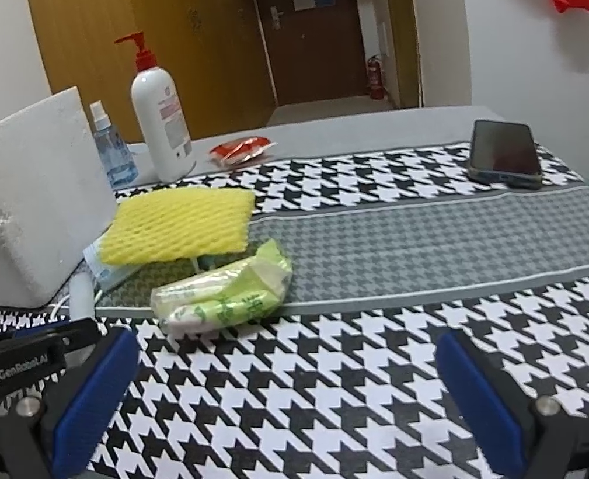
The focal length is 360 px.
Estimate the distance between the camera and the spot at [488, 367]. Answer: Around 3.3 inches.
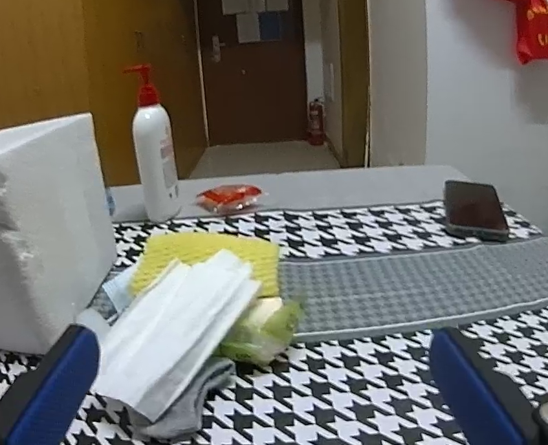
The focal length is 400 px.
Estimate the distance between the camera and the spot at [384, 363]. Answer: Around 10.0 inches.
